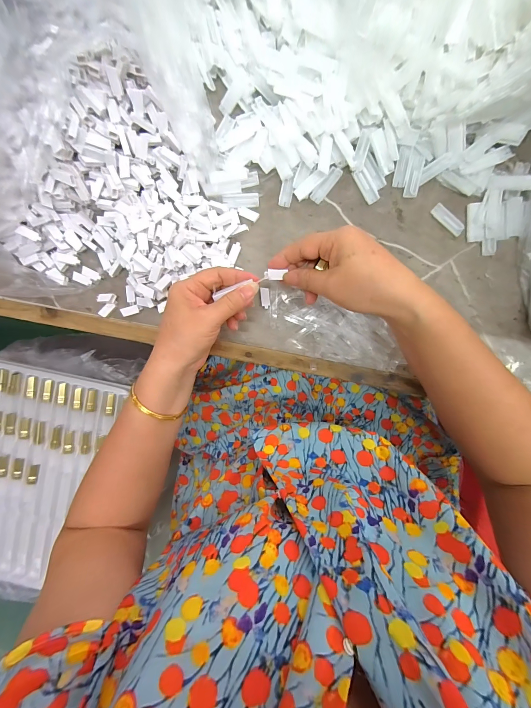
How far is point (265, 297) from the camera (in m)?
0.334
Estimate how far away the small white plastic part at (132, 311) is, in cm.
34.5
